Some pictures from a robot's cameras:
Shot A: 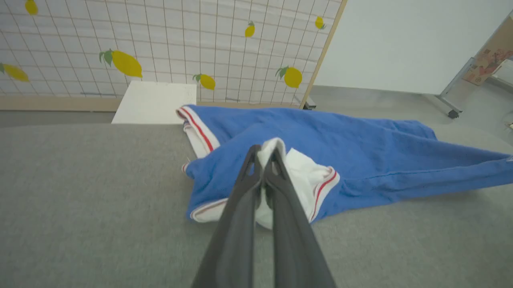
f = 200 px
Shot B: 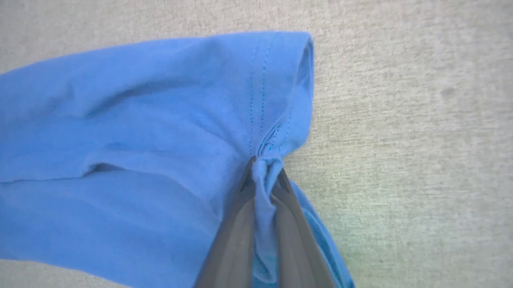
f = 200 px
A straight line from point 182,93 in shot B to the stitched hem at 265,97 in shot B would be 4.5 cm long.
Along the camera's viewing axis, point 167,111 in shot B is 10.6 cm out.
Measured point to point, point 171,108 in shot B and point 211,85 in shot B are 2.5 cm apart.
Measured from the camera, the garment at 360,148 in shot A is 26.7 cm away.
